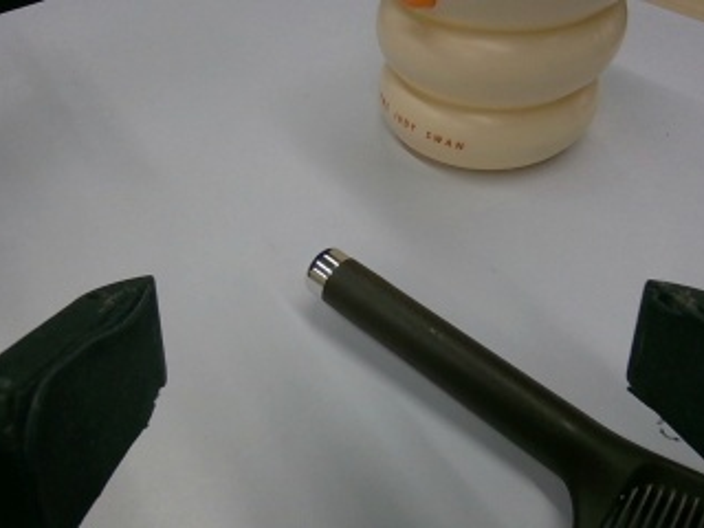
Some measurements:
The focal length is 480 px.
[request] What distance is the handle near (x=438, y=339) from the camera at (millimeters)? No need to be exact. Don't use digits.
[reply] One hundred forty-nine millimetres.
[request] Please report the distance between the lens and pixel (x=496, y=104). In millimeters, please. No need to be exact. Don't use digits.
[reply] One hundred eighty-six millimetres.
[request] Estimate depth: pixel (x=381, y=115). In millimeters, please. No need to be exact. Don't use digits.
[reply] Two hundred fifty-four millimetres.
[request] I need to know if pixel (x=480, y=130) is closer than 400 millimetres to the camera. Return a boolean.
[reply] True
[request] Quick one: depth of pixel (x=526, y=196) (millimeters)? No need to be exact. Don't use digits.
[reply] Two hundred nine millimetres.
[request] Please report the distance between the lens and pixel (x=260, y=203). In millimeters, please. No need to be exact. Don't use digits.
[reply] Two hundred twenty millimetres.
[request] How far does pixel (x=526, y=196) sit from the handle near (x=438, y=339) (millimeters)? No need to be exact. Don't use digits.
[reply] Ninety-four millimetres.
